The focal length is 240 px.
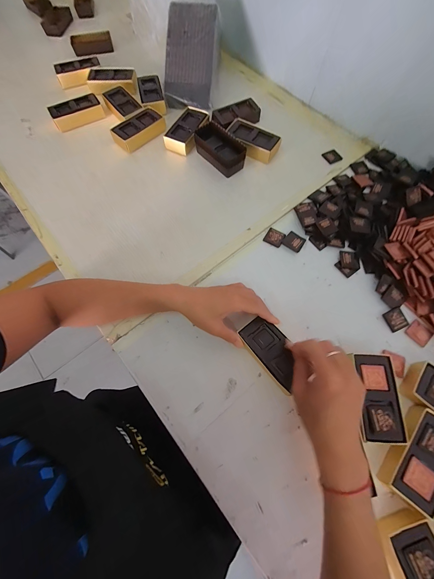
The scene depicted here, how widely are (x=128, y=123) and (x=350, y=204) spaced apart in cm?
52.1

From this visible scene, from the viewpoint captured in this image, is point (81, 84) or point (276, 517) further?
point (81, 84)

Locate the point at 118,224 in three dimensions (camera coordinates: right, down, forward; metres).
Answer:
(-0.198, -0.130, 0.478)

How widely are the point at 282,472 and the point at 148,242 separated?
0.43m

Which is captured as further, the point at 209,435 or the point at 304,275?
the point at 304,275

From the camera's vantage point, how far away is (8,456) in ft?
0.65

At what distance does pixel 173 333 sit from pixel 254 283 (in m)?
0.17

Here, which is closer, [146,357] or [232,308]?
[232,308]

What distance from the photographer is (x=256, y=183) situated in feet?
1.70

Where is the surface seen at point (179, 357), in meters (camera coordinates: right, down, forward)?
(-0.060, 0.109, 0.384)

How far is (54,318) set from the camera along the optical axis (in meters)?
0.37

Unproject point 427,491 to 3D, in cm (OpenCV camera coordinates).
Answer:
(25.9, 24.9, 29.4)

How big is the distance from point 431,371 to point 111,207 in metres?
0.62

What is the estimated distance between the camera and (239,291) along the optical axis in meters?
0.37

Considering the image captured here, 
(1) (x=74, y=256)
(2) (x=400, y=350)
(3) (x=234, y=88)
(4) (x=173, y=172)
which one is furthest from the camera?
(3) (x=234, y=88)

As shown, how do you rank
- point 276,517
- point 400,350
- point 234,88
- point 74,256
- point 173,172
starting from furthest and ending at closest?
point 234,88, point 173,172, point 74,256, point 400,350, point 276,517

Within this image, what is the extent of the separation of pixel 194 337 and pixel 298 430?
0.671ft

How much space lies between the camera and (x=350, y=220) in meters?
0.45

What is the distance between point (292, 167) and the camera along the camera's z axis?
20.95 inches

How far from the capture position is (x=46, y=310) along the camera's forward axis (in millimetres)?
358

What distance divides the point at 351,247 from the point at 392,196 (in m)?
0.16

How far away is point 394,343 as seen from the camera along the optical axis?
39.2cm

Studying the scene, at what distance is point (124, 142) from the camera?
1.725 ft
